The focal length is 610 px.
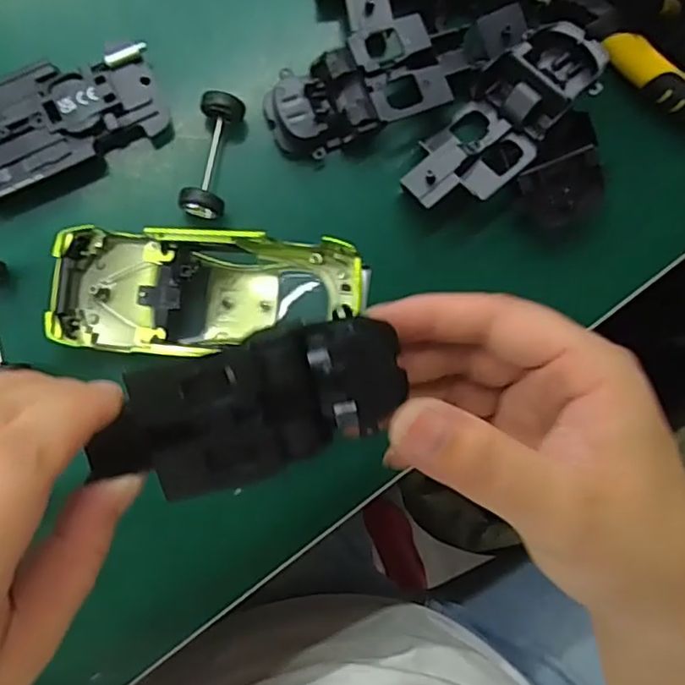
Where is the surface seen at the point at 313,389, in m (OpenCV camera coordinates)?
(-0.009, 0.015, 0.190)

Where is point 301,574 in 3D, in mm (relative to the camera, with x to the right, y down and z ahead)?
(-34, 192, 504)

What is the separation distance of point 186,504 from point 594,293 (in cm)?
21.9

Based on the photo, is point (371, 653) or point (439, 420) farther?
point (371, 653)

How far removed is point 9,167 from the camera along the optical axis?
0.856 ft

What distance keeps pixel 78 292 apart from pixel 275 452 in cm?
14.0

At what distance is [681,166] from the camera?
1.032 ft

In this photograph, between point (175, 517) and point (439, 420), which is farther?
point (175, 517)

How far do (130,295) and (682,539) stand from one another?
230 millimetres

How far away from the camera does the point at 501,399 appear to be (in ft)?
0.728

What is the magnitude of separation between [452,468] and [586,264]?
18.0 cm

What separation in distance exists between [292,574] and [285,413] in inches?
14.31

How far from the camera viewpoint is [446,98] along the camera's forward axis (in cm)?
28.2

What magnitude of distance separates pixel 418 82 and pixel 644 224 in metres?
0.135

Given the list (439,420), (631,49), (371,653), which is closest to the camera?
(439,420)

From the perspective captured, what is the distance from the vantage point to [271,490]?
0.927 feet

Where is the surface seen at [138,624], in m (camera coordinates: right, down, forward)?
(-0.092, 0.126, 0.274)

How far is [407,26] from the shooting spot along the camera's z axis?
11.05 inches

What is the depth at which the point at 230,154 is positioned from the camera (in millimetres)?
290

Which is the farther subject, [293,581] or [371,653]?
[293,581]

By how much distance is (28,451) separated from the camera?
0.147 m

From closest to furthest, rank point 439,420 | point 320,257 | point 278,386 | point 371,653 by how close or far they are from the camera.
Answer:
point 439,420
point 278,386
point 320,257
point 371,653

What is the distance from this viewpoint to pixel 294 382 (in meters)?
0.187
